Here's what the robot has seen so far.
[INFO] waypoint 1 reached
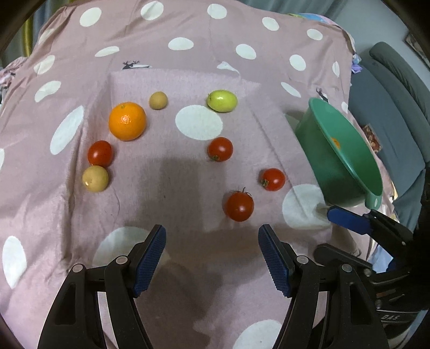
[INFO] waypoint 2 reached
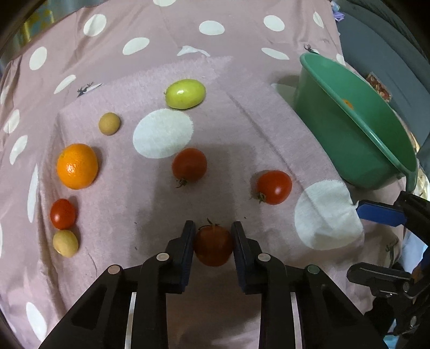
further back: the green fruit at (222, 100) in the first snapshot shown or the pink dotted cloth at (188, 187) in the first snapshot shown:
The green fruit.
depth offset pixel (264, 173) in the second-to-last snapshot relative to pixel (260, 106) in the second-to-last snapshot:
-59 millimetres.
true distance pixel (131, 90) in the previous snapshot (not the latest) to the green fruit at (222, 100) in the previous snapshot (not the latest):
139 millimetres.
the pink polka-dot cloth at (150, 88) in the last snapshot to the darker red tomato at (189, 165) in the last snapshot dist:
135 millimetres.
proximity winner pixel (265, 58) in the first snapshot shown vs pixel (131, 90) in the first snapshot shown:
Pixel (131, 90) in the first snapshot shown.
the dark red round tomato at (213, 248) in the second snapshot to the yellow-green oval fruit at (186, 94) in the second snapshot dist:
152 millimetres.
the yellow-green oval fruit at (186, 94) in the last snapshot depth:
158 millimetres.
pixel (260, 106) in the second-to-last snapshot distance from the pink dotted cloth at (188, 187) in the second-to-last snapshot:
183 millimetres.
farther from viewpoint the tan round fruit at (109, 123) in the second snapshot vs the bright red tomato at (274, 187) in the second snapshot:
The tan round fruit.
